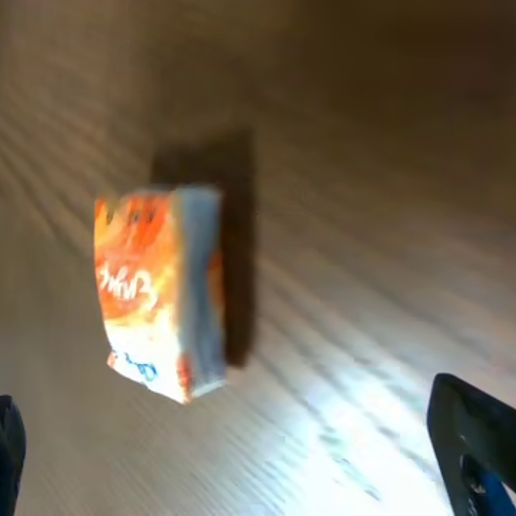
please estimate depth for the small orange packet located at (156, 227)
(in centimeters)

About 15.1 cm

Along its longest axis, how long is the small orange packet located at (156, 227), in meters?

About 0.069 m

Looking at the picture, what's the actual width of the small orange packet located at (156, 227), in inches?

About 1.8 in

